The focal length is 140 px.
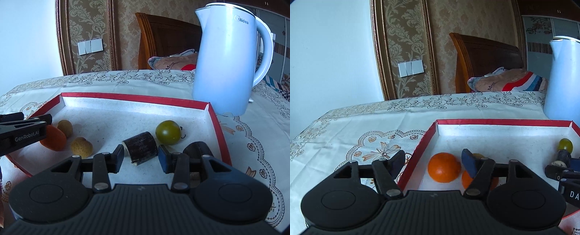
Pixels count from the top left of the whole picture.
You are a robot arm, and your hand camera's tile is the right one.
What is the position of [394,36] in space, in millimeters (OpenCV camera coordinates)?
(-235, -511, 695)

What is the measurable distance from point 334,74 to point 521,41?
3106 mm

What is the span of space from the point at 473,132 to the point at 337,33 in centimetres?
89.0

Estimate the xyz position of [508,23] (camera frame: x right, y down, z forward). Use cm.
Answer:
(131.7, -169.4, 163.8)

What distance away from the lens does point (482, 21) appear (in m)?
1.212

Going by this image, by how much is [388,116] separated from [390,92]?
45.4cm

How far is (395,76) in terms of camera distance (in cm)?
78.5

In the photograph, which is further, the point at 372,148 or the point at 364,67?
the point at 364,67

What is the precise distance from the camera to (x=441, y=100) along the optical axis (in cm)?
46.5

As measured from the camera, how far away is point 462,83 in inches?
43.53

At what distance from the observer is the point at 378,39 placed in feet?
2.081

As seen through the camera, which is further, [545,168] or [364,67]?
[364,67]

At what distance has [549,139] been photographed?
198 mm

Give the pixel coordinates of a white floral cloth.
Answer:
(362, 126)

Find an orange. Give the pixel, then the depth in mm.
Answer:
[443, 167], 161 mm

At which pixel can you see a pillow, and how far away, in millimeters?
(507, 81), 966 millimeters

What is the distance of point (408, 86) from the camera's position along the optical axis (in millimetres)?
864

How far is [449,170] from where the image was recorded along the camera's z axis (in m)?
0.160

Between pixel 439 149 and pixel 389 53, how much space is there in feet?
2.338

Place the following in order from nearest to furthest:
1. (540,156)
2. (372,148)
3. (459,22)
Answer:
(540,156) → (372,148) → (459,22)
